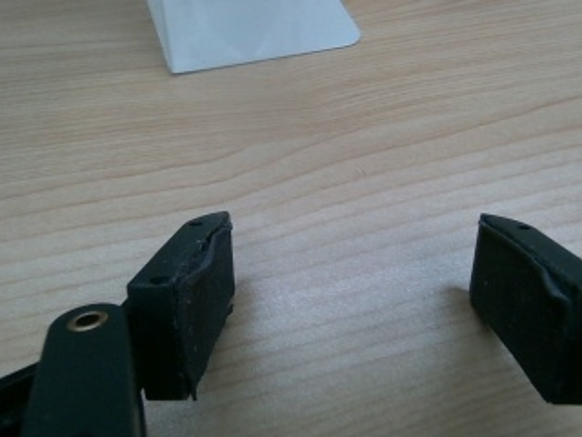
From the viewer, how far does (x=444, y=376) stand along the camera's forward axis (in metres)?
0.09

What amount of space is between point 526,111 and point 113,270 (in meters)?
0.15

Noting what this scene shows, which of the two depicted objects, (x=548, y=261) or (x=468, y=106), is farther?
(x=468, y=106)

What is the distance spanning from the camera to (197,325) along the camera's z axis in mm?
73

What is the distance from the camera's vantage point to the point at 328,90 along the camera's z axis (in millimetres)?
155

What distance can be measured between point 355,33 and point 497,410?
0.515 ft

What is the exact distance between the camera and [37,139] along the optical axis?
146 mm

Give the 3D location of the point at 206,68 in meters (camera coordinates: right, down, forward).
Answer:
(-0.035, -0.062, 0.165)

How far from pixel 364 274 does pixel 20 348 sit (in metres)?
0.09

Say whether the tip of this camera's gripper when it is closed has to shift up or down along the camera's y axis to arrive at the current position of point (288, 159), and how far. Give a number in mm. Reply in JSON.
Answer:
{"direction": "up", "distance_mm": 28}

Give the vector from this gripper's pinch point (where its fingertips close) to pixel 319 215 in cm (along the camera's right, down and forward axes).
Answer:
(-0.8, -0.8, 0.8)

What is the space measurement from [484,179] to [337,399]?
0.274 feet

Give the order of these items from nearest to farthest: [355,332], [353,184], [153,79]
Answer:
[355,332]
[353,184]
[153,79]

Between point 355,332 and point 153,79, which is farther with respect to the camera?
point 153,79

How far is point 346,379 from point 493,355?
37 millimetres

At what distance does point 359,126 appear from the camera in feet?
0.47

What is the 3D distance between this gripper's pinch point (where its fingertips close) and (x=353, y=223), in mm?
9

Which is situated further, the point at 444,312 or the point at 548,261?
the point at 444,312

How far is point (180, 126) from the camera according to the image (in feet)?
0.48

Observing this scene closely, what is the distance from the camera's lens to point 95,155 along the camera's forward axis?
14.0 centimetres

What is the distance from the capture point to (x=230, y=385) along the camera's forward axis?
0.310 ft

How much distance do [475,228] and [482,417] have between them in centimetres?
5.2

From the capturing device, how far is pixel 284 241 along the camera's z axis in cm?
11.6

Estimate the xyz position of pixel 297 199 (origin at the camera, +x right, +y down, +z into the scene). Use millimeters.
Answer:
(2, -6, 125)

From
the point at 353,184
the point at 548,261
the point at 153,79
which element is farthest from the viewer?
the point at 153,79

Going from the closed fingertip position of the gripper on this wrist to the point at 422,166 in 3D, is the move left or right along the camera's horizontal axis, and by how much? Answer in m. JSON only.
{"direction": "right", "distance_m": 0.028}

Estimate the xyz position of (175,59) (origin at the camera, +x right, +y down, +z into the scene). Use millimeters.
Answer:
(-48, -66, 168)
